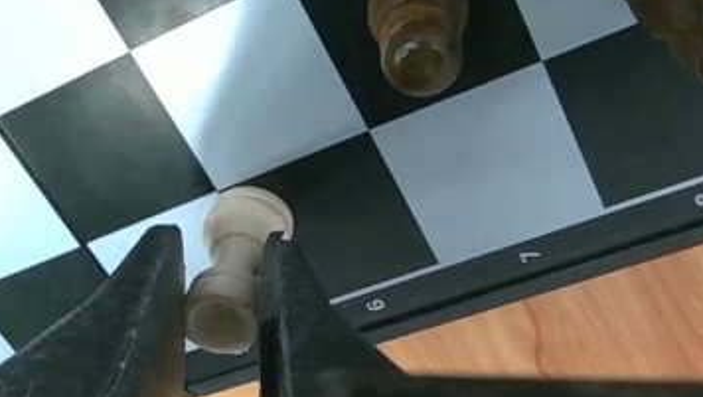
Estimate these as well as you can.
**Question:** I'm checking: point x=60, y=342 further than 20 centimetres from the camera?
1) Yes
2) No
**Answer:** 2

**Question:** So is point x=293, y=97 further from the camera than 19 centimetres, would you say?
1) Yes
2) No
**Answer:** 2

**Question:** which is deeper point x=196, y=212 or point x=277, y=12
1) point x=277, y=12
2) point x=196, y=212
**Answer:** 2

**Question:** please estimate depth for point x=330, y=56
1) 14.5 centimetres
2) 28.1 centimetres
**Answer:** 1

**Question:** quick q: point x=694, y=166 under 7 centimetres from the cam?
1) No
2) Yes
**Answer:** 1

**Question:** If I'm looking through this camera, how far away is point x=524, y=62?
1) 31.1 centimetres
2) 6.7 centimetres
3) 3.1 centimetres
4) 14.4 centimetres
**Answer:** 4

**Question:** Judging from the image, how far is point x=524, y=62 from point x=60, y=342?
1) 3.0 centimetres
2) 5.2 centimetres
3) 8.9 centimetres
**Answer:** 3

